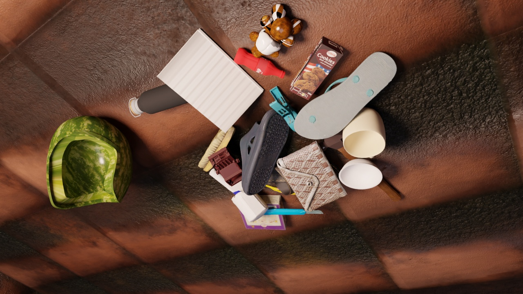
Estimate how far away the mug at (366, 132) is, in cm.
90.4
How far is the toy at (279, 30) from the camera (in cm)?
78.6
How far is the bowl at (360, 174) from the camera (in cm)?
99.7
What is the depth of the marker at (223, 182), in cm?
119.1
